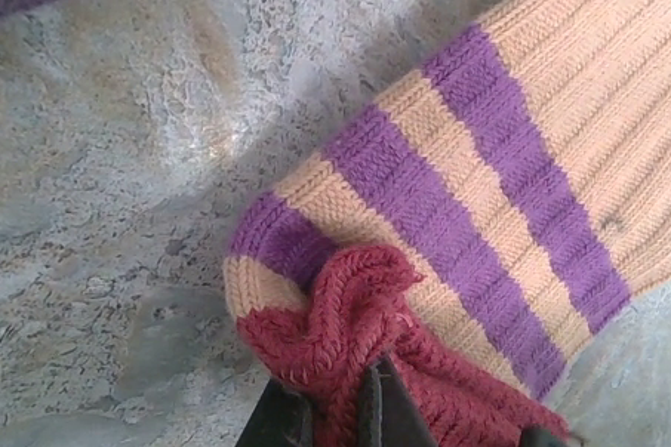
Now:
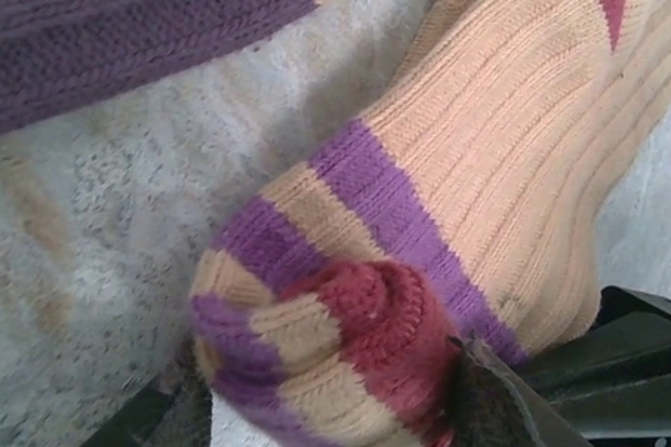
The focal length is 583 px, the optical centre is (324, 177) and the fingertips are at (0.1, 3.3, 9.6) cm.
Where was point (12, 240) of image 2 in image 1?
[189, 71]
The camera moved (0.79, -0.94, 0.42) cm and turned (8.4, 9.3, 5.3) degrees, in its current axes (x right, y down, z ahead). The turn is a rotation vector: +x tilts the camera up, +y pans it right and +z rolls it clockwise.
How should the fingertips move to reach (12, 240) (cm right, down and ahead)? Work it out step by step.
Same point in image 1: (189, 71)
Lens distortion: small
Corrected for the turn = (189, 71) rotated by (-8.4, -9.3, -5.3) degrees = (81, 172)
Shift in x = 81 - 12 = 69 px
Pixels from centre = 81 - 324 = -243 px
Depth = (focal length * move right - pixels from centre * move ahead) / shift = (583 * 0.79 - (-243) * 0.42) / 69 = (460.57 - (-102.06)) / 69 = 562.63 / 69 = 8.2 cm
Right of the camera = (x - centre x) * depth / focal length = (12 - 324) * 8.2 / 583 = -4.4 cm
Down from the camera = (y - centre y) * depth / focal length = (240 - 177) * 8.2 / 583 = 0.9 cm
Offset = (right, down, depth) - fingertips = (-4.4, 0.9, 8.2) - (0.1, 3.3, 9.6) = (-4.5, -2.4, -1.4) cm
Would closing now pinch that exact spot? no
